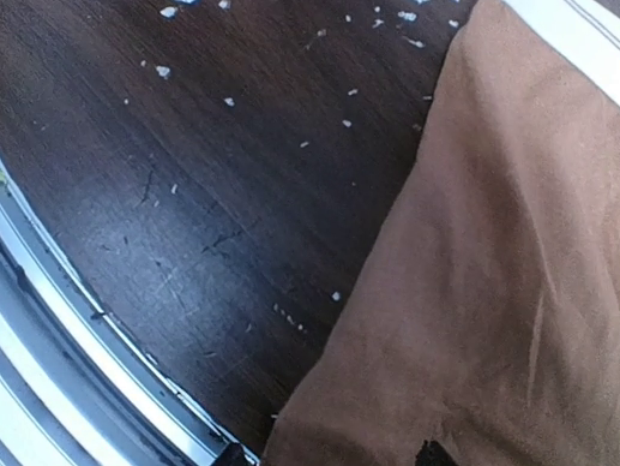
- lens-to-pixel column 239, row 384 distance: 0.107 meters.
- pixel column 119, row 167 to pixel column 547, row 240 dist: 0.126 meters.
- distance camera to pixel column 323, row 423: 0.105 meters.
- 3D dist pixel column 323, row 423 to pixel column 587, row 95: 0.138 meters.
- pixel column 239, row 242 depth value: 0.109 meters.
- viewer distance to pixel column 587, row 95: 0.114 meters.
- depth reading for pixel column 501, row 294: 0.105 meters.
